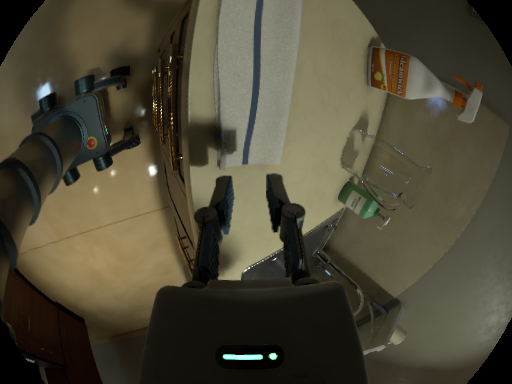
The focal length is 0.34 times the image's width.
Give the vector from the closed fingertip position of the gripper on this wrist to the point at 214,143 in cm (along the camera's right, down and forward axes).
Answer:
(-3.9, -5.5, 3.7)

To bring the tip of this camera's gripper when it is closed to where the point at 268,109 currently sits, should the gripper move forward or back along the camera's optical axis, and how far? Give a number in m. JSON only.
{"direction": "forward", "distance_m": 0.048}

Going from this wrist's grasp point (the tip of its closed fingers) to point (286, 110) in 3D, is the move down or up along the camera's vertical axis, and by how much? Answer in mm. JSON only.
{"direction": "up", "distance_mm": 102}

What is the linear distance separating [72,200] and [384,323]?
6.134 ft

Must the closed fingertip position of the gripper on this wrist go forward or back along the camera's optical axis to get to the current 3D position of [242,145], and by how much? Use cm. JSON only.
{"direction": "forward", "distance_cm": 5.8}

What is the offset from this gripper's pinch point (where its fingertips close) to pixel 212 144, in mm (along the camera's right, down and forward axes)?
(-41, -54, 36)

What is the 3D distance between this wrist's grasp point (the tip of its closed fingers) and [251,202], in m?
0.127

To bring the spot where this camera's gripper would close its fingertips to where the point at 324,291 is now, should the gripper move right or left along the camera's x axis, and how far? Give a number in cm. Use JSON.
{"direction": "right", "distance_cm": 2.8}

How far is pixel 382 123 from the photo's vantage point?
0.450 metres

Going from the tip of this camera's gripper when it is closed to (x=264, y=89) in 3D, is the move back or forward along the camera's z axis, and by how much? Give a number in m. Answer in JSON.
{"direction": "forward", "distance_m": 0.031}

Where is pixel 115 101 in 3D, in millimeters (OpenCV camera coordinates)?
(-752, -485, 609)

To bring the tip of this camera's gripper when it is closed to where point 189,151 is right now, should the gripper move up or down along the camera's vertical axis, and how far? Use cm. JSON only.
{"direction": "up", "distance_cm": 4.4}

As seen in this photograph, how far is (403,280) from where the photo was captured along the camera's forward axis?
1.517 feet

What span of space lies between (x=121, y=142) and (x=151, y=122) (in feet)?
1.043

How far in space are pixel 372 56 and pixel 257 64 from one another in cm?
30.4

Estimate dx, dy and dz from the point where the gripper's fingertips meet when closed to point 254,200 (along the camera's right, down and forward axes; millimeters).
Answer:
(3, 9, 129)

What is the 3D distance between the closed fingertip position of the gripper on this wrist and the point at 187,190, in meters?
0.108

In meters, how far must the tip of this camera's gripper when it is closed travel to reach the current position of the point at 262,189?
0.127

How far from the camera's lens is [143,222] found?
110.3 cm

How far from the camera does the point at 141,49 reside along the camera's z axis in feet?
1.745
